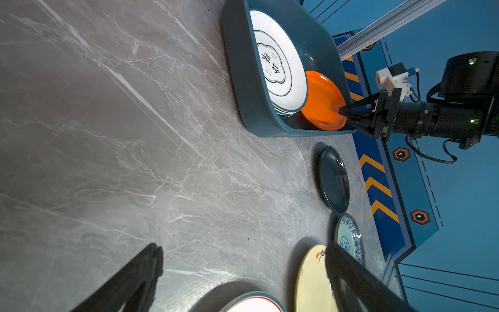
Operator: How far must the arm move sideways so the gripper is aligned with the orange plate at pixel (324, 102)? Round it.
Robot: 21 centimetres to the right to line up with the orange plate.
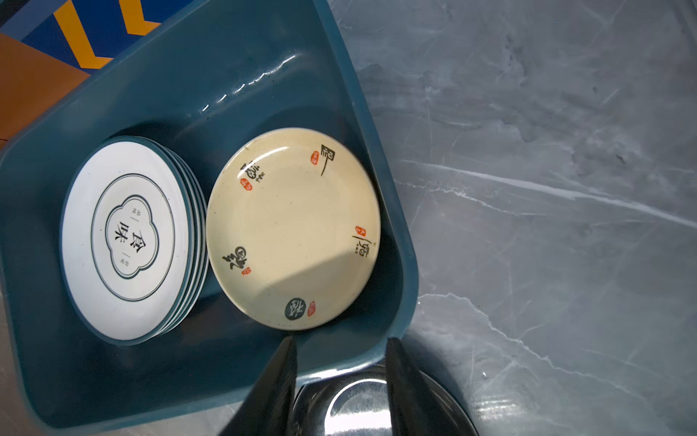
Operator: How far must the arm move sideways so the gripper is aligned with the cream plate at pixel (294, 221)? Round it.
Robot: 4 centimetres to the left to line up with the cream plate at pixel (294, 221).
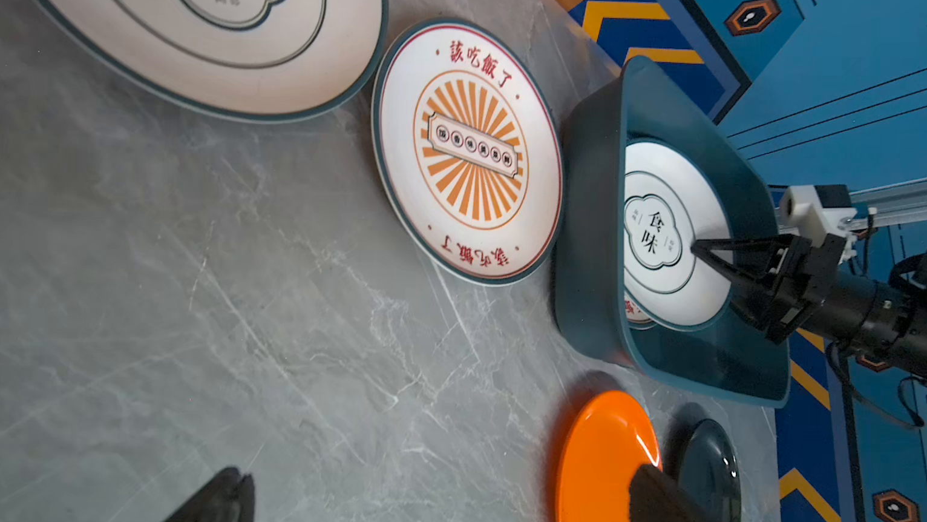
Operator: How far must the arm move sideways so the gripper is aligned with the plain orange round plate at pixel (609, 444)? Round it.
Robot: 15 centimetres to the right to line up with the plain orange round plate.
